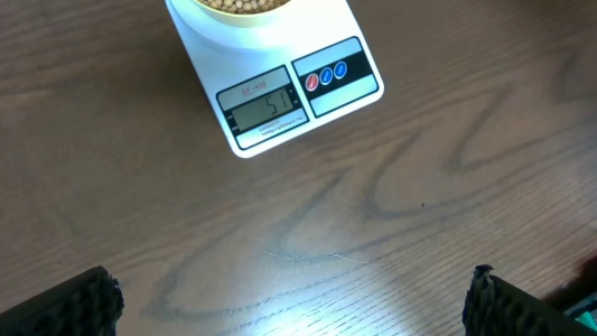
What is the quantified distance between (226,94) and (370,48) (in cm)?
14.9

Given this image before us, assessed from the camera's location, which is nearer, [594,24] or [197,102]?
[197,102]

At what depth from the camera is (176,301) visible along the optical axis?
31.4 centimetres

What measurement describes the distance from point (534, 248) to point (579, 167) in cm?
9.7

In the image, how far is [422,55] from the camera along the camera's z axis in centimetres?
36.2

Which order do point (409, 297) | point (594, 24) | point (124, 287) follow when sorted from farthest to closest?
point (594, 24) > point (409, 297) > point (124, 287)

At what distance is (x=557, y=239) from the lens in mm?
358

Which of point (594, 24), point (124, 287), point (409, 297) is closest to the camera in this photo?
point (124, 287)

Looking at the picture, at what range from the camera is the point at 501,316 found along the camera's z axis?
0.263ft

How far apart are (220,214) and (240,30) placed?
0.517 feet

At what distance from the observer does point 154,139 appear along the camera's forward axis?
0.326 meters

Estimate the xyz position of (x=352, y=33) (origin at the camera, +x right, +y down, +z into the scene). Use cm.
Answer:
(4.9, -12.4, 33.3)

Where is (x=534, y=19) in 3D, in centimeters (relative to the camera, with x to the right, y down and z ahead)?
(24.9, -15.7, 38.0)

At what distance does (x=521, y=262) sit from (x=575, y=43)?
23.9 centimetres

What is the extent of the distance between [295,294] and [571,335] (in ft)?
0.919

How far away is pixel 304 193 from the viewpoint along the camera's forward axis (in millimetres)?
336

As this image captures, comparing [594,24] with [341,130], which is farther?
[594,24]

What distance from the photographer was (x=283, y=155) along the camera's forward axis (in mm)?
337

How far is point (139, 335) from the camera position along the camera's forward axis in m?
0.308

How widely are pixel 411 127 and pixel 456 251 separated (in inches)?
4.96

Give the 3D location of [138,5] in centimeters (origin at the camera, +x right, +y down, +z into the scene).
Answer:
(-15.0, -15.3, 33.6)

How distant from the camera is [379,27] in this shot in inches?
14.18

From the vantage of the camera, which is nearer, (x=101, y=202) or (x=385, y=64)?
(x=101, y=202)
